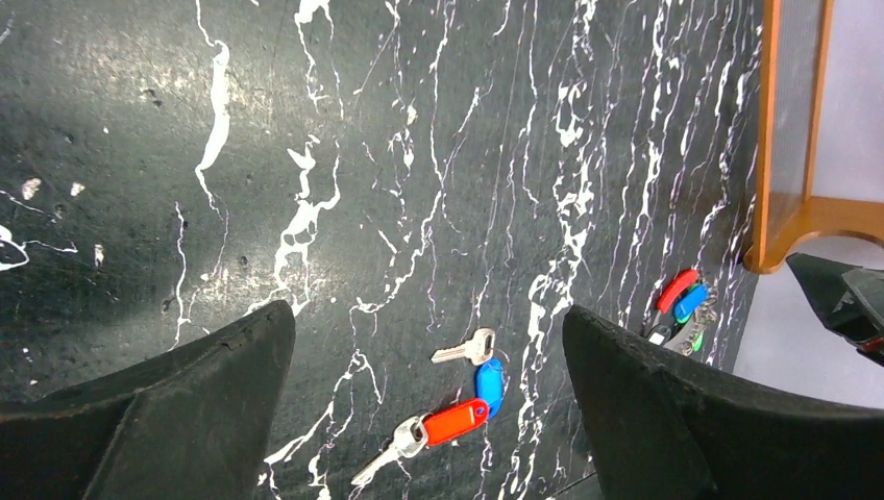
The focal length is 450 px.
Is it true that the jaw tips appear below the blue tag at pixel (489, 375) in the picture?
No.

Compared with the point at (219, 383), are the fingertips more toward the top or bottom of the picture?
Top.

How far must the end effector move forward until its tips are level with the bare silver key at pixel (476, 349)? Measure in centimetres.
~6.1 centimetres.

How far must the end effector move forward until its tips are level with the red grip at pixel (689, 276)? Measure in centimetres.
~21.3 centimetres.

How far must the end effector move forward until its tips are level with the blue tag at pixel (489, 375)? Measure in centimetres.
~5.2 centimetres.

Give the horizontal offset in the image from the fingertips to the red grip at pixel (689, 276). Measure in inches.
Right: 11.1 inches.

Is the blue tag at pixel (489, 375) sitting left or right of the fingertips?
Right.

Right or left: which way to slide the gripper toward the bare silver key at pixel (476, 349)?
Right.

